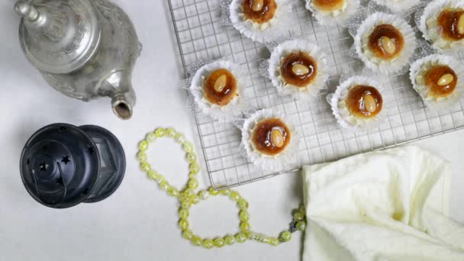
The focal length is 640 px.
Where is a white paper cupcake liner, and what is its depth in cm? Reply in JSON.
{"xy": [277, 72], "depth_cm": 78.0}
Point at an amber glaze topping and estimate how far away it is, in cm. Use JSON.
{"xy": [296, 69], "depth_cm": 75.7}
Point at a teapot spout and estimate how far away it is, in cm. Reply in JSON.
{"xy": [120, 93], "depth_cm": 67.4}
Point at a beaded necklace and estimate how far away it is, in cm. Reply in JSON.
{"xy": [195, 197], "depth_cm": 79.6}
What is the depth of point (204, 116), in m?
0.80
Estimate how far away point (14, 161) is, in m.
0.82
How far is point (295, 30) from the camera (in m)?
0.79
